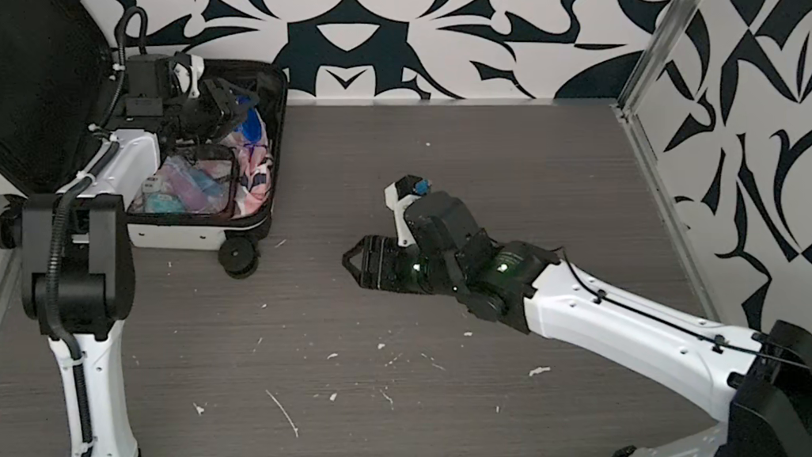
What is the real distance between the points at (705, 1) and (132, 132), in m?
1.001
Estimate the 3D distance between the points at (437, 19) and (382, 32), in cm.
10.6
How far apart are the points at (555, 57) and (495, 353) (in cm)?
62.4
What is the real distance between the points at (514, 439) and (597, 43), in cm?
78.3
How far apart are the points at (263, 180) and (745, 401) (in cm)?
71.5
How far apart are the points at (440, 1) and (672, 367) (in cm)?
79.0
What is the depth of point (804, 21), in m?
0.847
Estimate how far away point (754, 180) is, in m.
0.932
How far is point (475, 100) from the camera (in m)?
1.272
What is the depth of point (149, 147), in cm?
75.1
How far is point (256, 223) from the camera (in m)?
0.959
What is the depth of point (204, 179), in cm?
104.6
